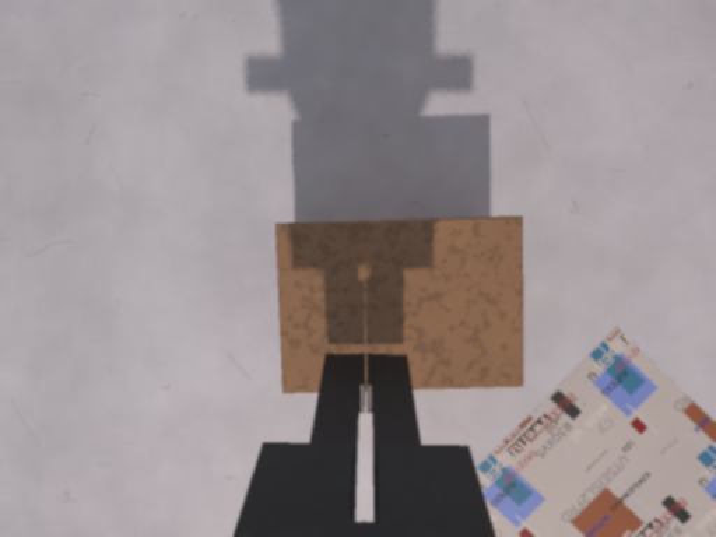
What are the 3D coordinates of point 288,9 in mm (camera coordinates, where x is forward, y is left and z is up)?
(231, 33, 123)

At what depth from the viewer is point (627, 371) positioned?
0.798 ft

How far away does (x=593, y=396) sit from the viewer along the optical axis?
0.801ft

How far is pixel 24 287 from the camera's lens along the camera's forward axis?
0.241m

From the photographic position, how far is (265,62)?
0.233 metres

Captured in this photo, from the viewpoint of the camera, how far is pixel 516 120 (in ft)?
0.770

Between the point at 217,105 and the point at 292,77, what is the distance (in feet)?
0.127

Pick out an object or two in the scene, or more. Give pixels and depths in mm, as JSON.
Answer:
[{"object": "box", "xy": [404, 298], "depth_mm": 183}]

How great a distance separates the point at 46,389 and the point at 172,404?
0.064 meters

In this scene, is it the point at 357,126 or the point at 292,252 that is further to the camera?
the point at 357,126

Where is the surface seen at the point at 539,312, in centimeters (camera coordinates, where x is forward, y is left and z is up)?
(24.1, -9.0, -2.2)

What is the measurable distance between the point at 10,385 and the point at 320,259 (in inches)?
7.23

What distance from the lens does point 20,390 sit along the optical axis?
24.5 centimetres

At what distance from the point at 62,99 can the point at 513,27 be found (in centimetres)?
21.9

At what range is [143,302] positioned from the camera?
0.793 feet

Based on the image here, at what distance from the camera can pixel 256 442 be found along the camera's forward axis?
0.810ft

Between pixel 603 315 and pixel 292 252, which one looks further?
pixel 603 315

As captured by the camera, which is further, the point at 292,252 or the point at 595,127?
the point at 595,127
